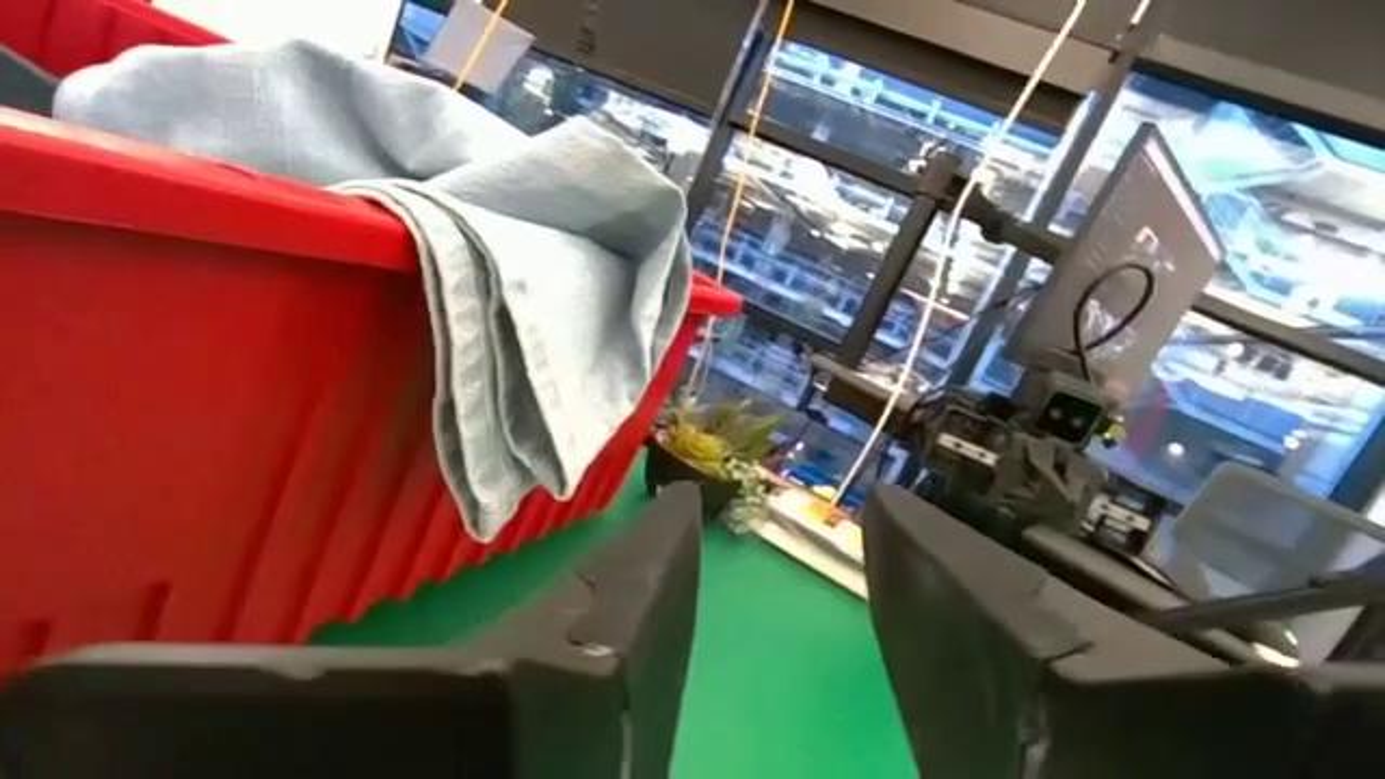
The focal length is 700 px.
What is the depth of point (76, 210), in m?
0.140
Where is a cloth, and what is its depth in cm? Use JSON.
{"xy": [546, 334], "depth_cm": 25.8}
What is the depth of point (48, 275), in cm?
14.9
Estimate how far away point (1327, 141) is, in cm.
287.7
